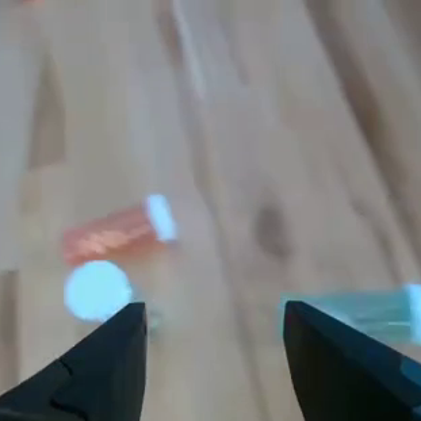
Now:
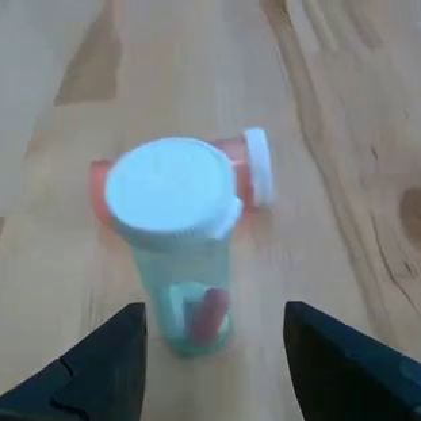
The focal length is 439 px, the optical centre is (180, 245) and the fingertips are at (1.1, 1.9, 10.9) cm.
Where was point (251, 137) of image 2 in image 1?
[153, 204]
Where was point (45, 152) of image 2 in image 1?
[31, 212]
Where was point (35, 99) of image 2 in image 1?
[13, 166]
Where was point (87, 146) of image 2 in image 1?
[59, 205]
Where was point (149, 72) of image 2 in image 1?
[89, 131]
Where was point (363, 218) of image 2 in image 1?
[232, 236]
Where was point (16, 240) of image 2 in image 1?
[29, 285]
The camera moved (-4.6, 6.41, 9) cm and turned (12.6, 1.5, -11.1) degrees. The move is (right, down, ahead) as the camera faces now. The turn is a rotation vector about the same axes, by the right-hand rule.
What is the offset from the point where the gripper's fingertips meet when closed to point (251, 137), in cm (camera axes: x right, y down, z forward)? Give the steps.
Match in image 1: (153, 204)
Lens distortion: small
Corrected for the turn = (153, 204) rotated by (-12.6, -1.5, 11.1) degrees = (140, 295)
Disparity in y = 295 − 137 = 158 px
Pixels from centre = 295 − 245 = 50 px
Depth = (focal length × move down − pixels from centre × move ahead) / disparity = (439 × 6.41 − 50 × 9) / 158 = (2813.99 − 450) / 158 = 2363.99 / 158 = 15.0 cm
Right of the camera = (x − centre x) × depth / focal length = (251 − 180) × 15.0 / 439 = 2.4 cm
Down from the camera = (y − centre y) × depth / focal length = (137 − 245) × 15.0 / 439 = -3.7 cm
Offset = (right, down, depth) − fingertips = (2.4, -3.7, 15.0) − (1.1, 1.9, 10.9) = (1.3, -5.6, 4.1) cm
Would closing now pinch that exact spot? no
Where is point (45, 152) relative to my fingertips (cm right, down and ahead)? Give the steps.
Match in image 1: (31, 212)
Lens distortion: small
Corrected for the turn = (31, 212) rotated by (-12.6, -1.5, 11.1) degrees = (18, 279)
Disparity in y = 279 − 152 = 127 px
Pixels from centre = 279 − 245 = 34 px
Depth = (focal length × move down − pixels from centre × move ahead) / disparity = (439 × 6.41 − 34 × 9) / 127 = (2813.99 − 306) / 127 = 2507.99 / 127 = 19.7 cm
Right of the camera = (x − centre x) × depth / focal length = (45 − 180) × 19.7 / 439 = -6.1 cm
Down from the camera = (y − centre y) × depth / focal length = (152 − 245) × 19.7 / 439 = -4.2 cm
Offset = (right, down, depth) − fingertips = (-6.1, -4.2, 19.7) − (1.1, 1.9, 10.9) = (-7.2, -6.1, 8.8) cm
Would closing now pinch that exact spot? no
